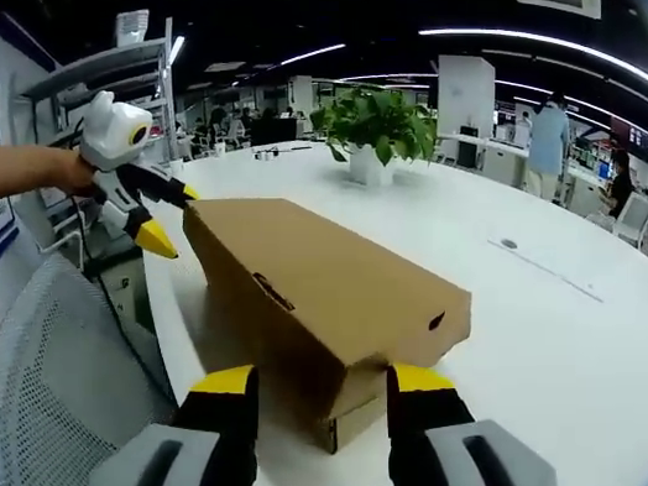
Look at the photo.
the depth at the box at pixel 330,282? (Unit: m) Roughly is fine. ~0.16 meters.
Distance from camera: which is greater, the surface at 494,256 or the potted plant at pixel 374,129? The potted plant at pixel 374,129.
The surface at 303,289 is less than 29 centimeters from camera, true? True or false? True.
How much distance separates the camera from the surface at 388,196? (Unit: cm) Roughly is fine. ~68 centimeters.
